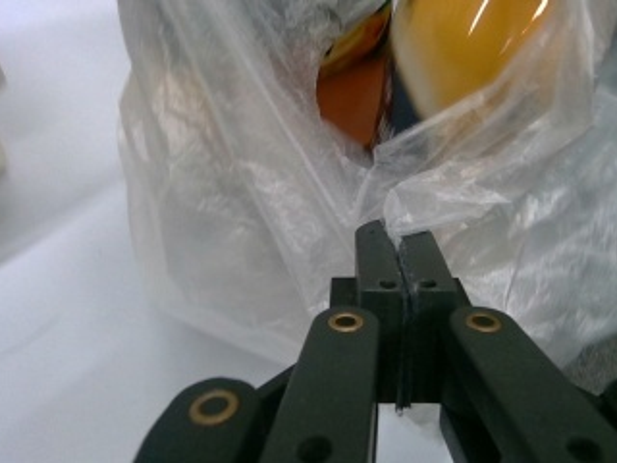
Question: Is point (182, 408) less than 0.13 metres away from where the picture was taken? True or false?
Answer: True

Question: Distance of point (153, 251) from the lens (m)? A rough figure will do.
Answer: 0.18 metres

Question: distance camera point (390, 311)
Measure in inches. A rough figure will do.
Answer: 3 inches

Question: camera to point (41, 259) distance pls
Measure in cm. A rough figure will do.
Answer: 19 centimetres

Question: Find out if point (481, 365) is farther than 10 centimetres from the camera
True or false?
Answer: False

